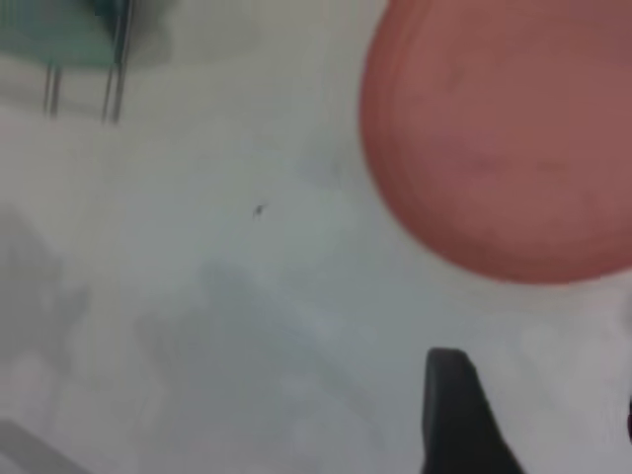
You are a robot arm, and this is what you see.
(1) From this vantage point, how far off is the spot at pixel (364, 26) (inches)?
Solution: 14.7 in
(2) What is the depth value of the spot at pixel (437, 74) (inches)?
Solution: 13.5 in
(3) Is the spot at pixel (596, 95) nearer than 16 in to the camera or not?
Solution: Yes
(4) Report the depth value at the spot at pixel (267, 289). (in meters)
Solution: 0.404 m
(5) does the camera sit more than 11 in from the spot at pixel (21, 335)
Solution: Yes
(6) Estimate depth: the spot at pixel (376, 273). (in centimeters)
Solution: 36.0 cm
